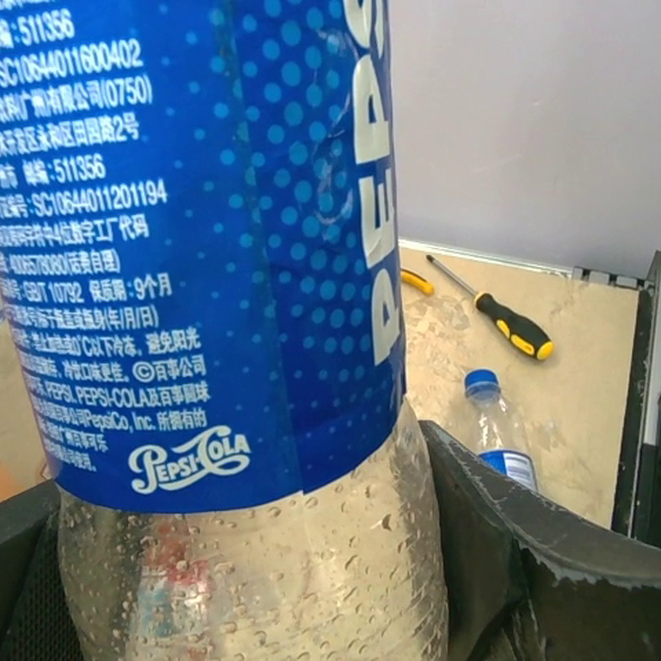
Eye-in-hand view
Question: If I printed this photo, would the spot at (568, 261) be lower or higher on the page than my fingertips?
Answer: Higher.

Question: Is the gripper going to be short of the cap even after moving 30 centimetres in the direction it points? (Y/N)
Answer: N.

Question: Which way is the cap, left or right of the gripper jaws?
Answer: Right.

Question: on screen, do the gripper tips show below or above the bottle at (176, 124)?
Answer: Below.

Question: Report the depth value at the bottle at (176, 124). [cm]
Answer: ~6.1 centimetres.

